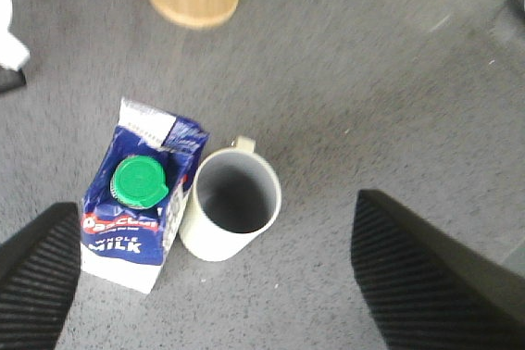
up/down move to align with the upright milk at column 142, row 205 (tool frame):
3.3 inches down.
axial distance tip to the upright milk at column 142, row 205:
5.9 inches.
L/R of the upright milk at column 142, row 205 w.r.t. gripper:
Left.
